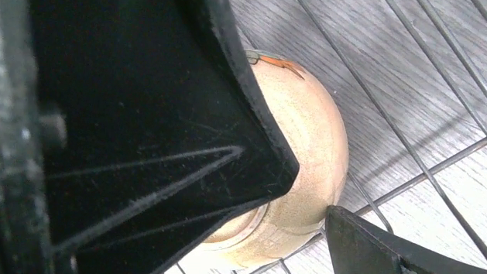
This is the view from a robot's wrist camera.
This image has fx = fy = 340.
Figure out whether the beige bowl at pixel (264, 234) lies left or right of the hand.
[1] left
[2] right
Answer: 2
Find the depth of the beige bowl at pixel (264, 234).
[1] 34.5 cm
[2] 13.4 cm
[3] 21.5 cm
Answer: 2
